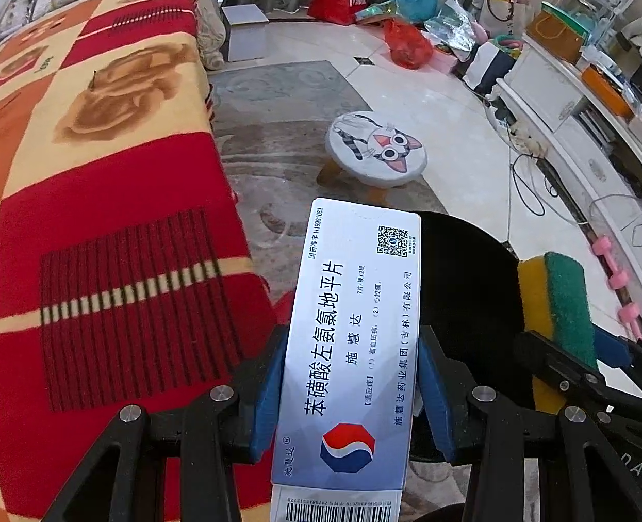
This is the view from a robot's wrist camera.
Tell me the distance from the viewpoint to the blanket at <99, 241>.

184 millimeters

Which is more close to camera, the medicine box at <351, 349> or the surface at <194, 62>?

the medicine box at <351, 349>

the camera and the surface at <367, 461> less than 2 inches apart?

no

